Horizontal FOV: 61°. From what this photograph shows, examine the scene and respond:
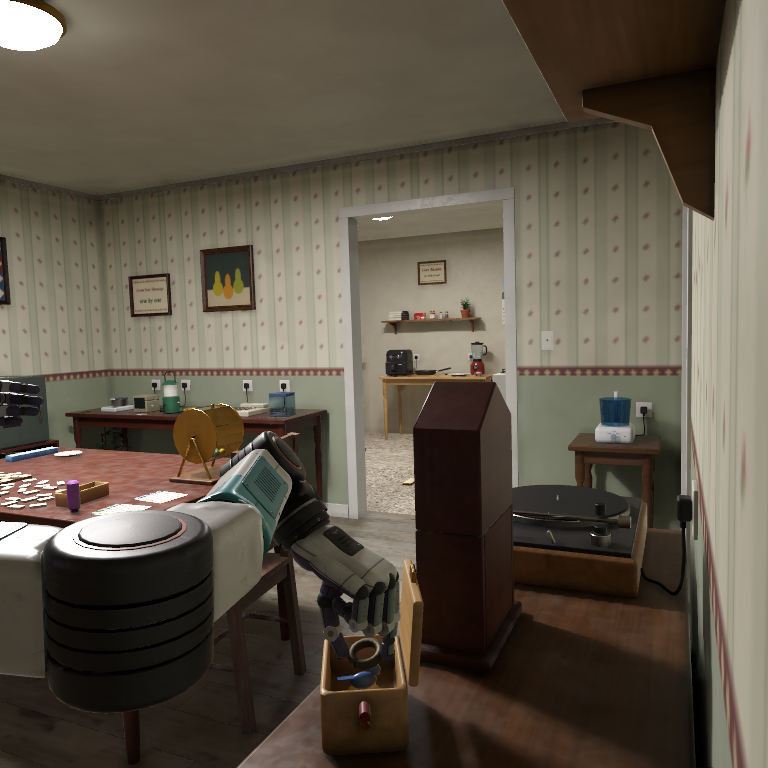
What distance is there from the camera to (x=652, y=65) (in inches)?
24.70

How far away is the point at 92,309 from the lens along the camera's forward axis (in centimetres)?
514.8

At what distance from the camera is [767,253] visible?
26.7 cm

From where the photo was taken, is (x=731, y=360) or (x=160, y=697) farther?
(x=731, y=360)

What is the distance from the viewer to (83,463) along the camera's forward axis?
2.807 meters

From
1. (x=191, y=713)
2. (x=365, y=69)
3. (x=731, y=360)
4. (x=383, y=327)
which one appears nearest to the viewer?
(x=731, y=360)

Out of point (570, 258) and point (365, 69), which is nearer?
point (365, 69)

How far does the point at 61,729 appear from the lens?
213.8 centimetres

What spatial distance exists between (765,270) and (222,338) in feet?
15.548

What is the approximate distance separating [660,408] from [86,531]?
3.648 meters

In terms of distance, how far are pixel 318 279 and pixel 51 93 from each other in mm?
1900

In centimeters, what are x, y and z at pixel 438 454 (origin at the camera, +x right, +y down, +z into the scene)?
(7.7, 9.9, 91.1)

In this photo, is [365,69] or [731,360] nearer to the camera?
[731,360]

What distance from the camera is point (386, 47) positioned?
8.671ft

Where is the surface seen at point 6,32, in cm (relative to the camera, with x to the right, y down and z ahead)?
(-130.2, -121.2, 222.6)

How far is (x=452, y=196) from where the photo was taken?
3.979 meters

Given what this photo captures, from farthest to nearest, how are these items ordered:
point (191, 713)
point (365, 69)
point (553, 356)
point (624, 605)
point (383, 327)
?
1. point (383, 327)
2. point (553, 356)
3. point (365, 69)
4. point (191, 713)
5. point (624, 605)

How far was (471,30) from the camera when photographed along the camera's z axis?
8.253ft

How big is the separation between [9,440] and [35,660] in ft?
14.138

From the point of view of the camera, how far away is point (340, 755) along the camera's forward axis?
73.4cm

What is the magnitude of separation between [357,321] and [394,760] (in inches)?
149.65

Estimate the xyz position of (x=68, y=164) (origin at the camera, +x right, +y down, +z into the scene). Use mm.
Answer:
(-2071, -1441, 4238)

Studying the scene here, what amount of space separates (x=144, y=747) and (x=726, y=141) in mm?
2271
